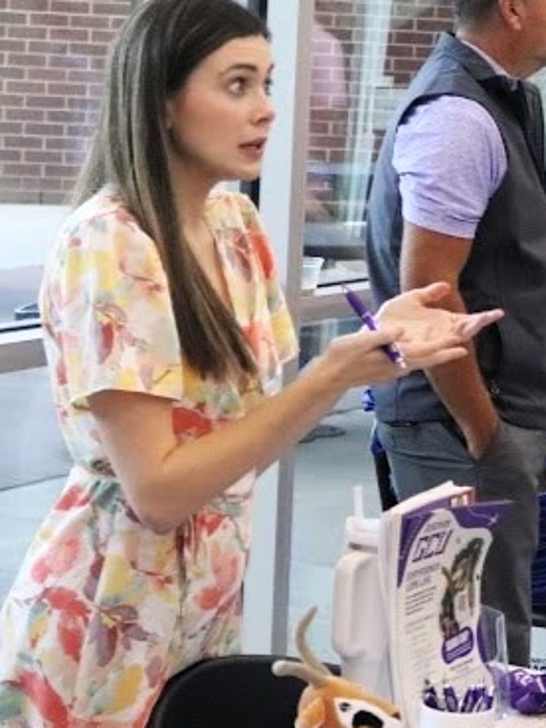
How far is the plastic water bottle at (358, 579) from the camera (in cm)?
227.9
